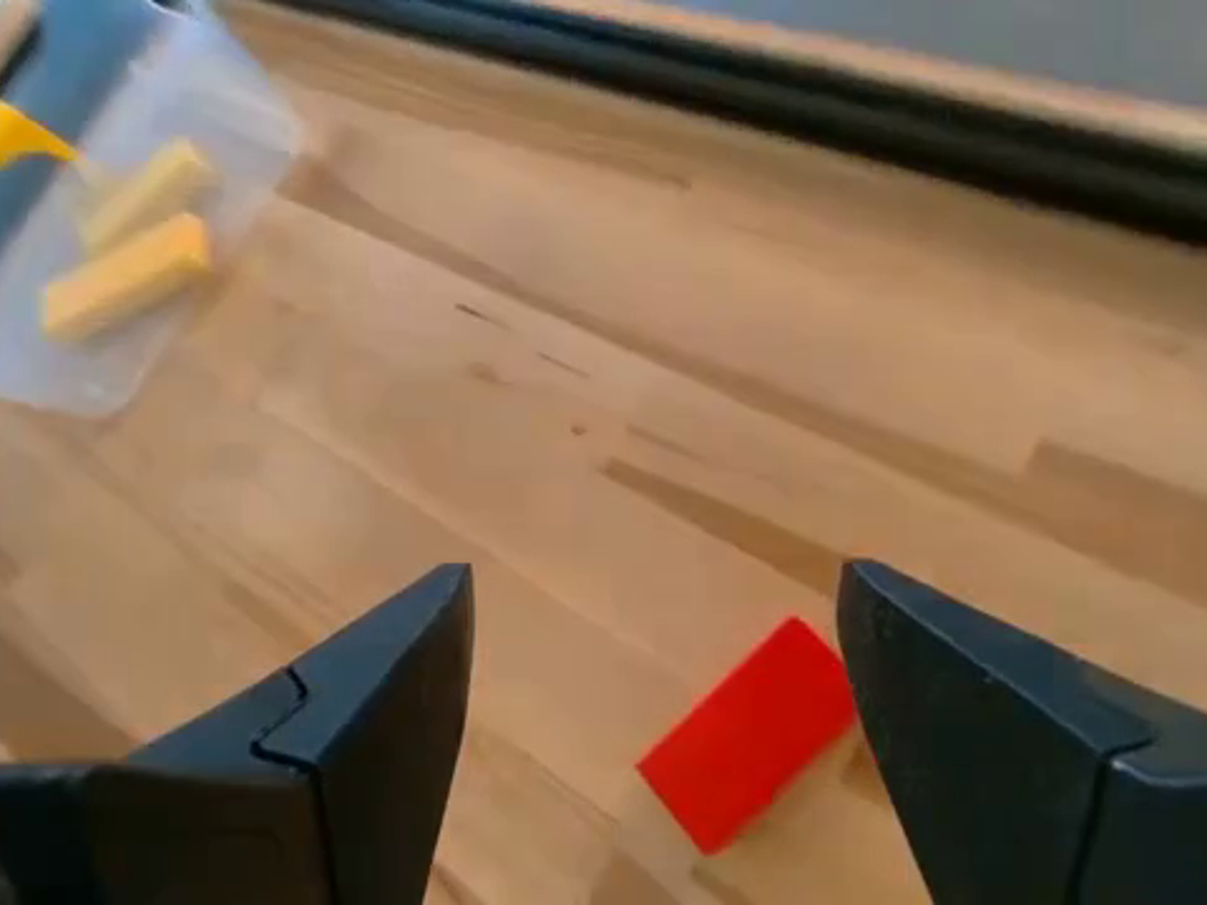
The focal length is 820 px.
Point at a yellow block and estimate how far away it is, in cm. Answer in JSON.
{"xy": [154, 265], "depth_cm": 38.2}
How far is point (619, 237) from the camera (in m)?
0.314
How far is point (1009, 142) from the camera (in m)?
0.259
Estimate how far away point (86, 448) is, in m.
0.385
